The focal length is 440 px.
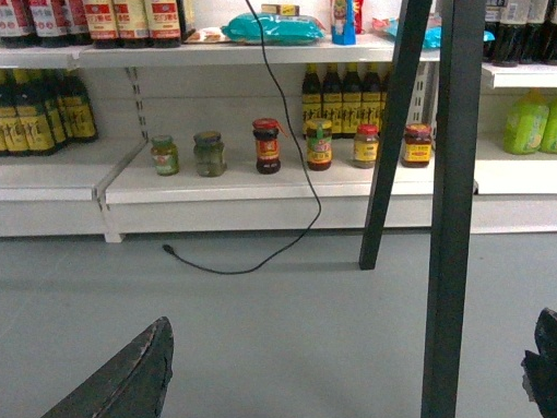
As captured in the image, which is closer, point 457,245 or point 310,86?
point 457,245

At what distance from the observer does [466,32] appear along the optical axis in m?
0.440

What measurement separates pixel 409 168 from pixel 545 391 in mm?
1138

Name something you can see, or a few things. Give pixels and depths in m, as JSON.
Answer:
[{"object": "black table leg", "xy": [450, 233], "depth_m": 0.495}]

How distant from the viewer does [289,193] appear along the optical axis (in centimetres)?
111.9

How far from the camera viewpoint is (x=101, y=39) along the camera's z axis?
1.061 metres

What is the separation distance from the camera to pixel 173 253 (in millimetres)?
1166

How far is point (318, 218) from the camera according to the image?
45.70 inches

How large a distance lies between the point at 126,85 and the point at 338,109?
661 millimetres

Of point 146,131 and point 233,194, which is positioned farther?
point 146,131

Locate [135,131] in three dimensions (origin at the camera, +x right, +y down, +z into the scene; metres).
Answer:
(-0.462, -0.253, 1.473)

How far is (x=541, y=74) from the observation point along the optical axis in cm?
101.7

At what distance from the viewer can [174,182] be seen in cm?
116.6

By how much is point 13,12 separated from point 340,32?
0.763 meters

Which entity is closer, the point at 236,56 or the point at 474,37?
the point at 474,37

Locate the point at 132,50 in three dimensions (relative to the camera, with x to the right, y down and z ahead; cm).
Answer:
(-32.8, -35.9, 103.0)

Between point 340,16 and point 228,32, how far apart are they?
26.0 cm

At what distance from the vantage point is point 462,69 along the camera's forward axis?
455 millimetres
